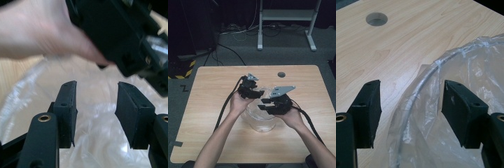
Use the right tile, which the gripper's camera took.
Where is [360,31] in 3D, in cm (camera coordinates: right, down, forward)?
(-12.8, -11.3, 31.0)

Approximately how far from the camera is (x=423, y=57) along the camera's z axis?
0.990 ft

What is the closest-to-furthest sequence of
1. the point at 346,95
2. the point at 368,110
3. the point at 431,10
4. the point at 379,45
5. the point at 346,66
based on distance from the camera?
the point at 368,110 → the point at 346,95 → the point at 346,66 → the point at 379,45 → the point at 431,10

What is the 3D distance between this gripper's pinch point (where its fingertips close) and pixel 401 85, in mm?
148

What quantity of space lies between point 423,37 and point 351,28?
0.158 meters

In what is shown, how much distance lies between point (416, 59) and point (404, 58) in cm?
2.2

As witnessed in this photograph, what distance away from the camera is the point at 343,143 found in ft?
0.164

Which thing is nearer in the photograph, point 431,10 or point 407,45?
point 407,45

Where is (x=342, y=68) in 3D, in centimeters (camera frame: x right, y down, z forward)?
(-13.8, -2.7, 25.4)

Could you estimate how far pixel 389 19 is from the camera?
34.4 centimetres

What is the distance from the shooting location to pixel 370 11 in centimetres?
34.8

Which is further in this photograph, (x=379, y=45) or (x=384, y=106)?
(x=379, y=45)

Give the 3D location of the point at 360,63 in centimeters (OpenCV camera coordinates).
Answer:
(-11.0, -3.8, 26.7)

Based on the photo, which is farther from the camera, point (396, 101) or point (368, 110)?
point (396, 101)

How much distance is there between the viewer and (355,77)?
0.251 metres

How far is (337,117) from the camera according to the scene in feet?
0.208

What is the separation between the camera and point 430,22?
0.362 m

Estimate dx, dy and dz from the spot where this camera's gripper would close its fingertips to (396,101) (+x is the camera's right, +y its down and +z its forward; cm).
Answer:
(-3.0, 2.0, 12.9)

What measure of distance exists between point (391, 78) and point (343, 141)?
21.6 centimetres

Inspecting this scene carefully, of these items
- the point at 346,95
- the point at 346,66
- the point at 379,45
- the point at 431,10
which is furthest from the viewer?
the point at 431,10

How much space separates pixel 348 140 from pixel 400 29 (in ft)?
1.028

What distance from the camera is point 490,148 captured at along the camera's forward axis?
72mm

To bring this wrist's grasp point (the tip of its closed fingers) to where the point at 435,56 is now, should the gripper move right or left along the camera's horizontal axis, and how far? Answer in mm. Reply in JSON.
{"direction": "right", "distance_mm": 36}

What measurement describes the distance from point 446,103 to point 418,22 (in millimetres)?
300

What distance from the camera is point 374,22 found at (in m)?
0.330

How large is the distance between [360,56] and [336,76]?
59 mm

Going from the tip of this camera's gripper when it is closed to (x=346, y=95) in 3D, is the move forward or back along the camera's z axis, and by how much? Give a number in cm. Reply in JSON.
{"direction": "forward", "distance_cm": 11.7}
